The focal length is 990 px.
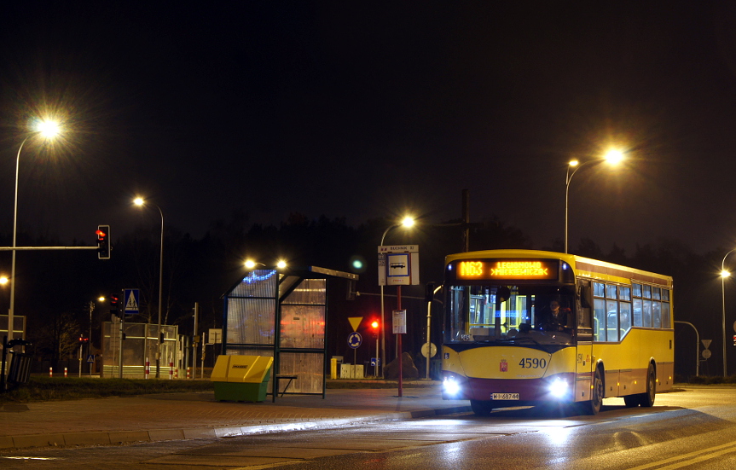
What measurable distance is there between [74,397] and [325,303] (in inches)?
237

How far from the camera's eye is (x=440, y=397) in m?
26.3

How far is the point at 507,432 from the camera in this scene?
52.1 ft

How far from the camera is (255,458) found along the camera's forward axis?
1208 cm

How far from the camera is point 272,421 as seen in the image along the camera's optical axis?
16.9 metres

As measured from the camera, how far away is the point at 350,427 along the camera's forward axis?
57.3ft

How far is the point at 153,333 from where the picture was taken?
49.2 m

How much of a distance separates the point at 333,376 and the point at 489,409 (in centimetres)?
3128

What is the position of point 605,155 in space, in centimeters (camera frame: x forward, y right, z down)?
(3010, 726, -242)

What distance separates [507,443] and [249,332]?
31.4ft

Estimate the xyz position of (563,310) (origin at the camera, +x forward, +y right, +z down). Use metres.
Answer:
(19.61, 3.87, 1.51)

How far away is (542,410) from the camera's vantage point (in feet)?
75.6

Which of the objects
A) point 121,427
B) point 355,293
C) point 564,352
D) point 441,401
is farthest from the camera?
point 355,293

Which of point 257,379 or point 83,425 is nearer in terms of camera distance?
point 83,425

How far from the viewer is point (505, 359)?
19504mm

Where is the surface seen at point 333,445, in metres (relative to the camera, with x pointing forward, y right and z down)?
(13.75, -0.47, 2.91)

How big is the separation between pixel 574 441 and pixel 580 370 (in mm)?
5825

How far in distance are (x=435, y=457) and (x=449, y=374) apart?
8.30 metres

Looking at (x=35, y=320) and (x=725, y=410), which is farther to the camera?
(x=35, y=320)

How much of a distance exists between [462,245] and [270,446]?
16.5m

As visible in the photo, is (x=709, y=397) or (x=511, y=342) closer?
(x=511, y=342)

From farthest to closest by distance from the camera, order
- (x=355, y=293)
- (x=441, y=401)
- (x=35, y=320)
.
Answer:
(x=35, y=320), (x=355, y=293), (x=441, y=401)

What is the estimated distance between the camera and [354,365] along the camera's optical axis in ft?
190
